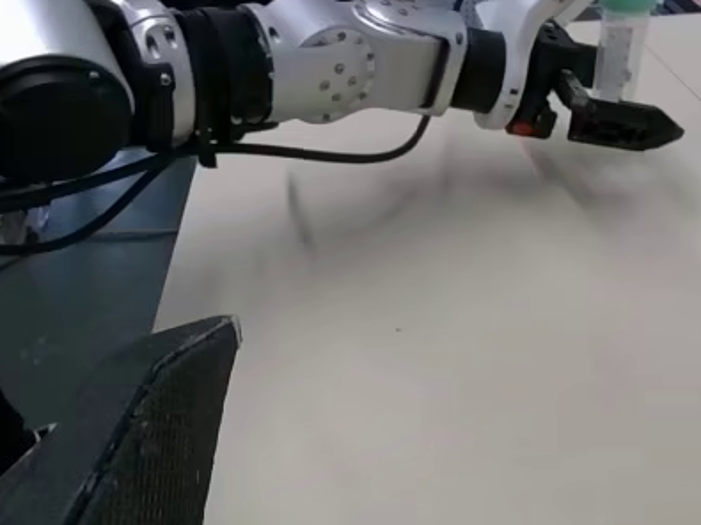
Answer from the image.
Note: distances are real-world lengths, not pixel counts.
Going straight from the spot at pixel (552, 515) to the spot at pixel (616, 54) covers 0.295 m.
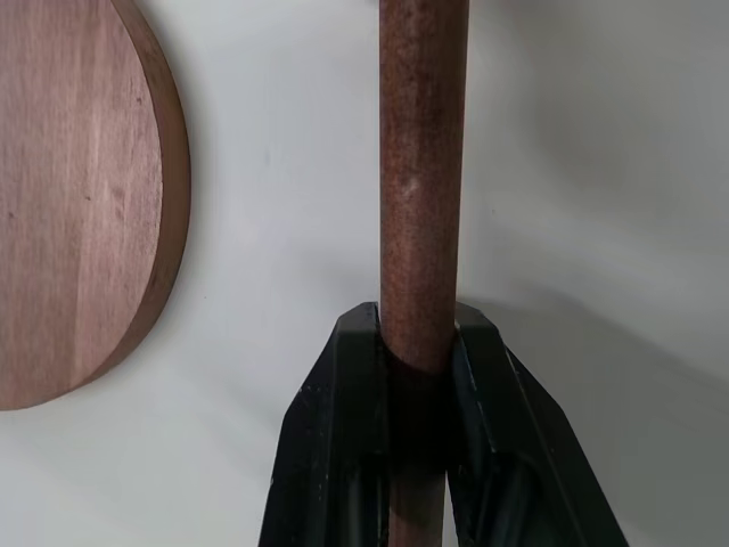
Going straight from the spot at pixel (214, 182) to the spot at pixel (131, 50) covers 0.040 m.
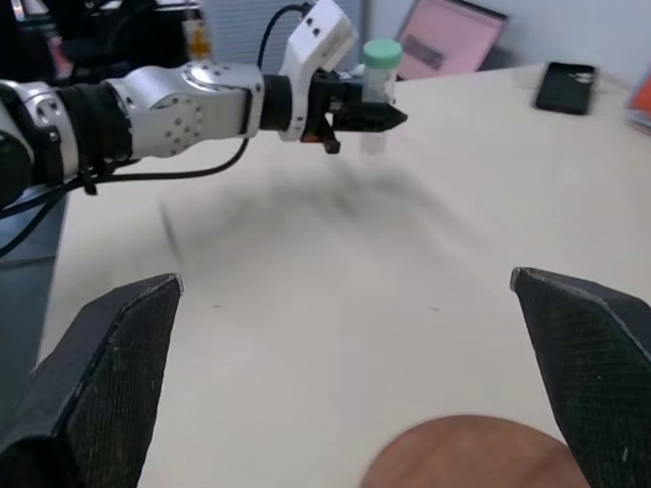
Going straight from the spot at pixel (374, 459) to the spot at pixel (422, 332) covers 0.110 m.
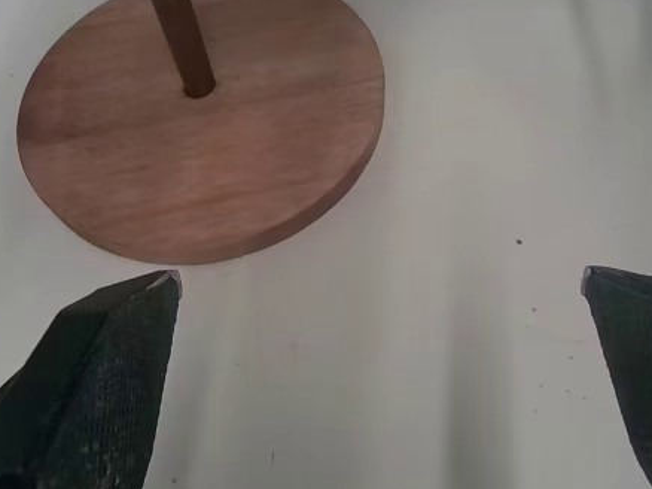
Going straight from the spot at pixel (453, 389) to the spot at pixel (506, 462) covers 0.025 m.
